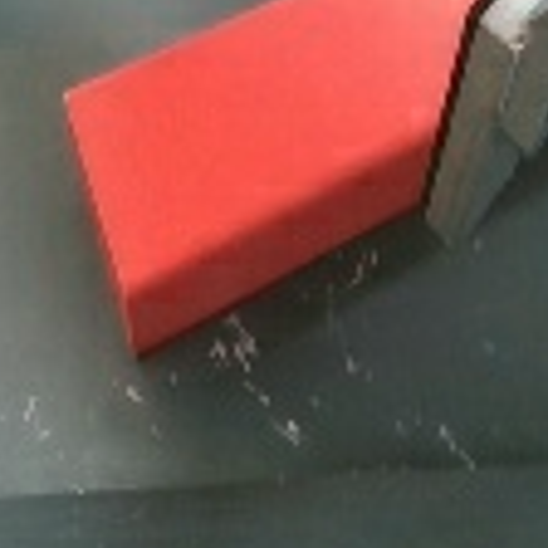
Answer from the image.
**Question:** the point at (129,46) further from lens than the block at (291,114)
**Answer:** Yep.

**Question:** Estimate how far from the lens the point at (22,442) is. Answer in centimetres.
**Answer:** 16.2 cm.

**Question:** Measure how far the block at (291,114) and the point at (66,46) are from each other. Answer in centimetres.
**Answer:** 7.0 cm.

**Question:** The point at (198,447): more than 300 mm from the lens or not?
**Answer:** Nope.

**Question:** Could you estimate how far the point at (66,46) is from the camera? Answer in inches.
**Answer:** 7.7 in.

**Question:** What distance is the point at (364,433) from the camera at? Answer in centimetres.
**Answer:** 16.9 cm.

